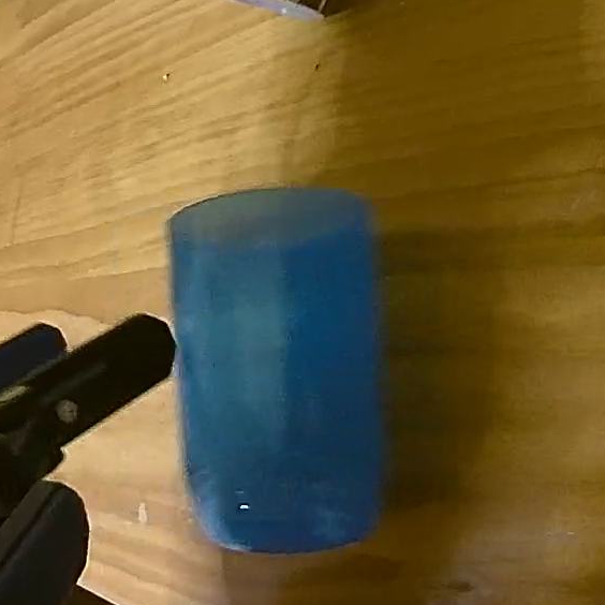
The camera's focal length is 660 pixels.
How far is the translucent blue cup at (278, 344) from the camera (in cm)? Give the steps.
Real size ≈ 10.5 cm
Endpoints: (269, 188), (292, 551)
Size in pixels = √((292 − 269)² + (551 − 188)²) = 364 px
Distance = focal length × real size ÷ size in pixels = 660 × 10.5 ÷ 364 = 19.0 cm
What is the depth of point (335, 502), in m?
0.181
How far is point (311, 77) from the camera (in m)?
0.251
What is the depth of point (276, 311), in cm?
17.9
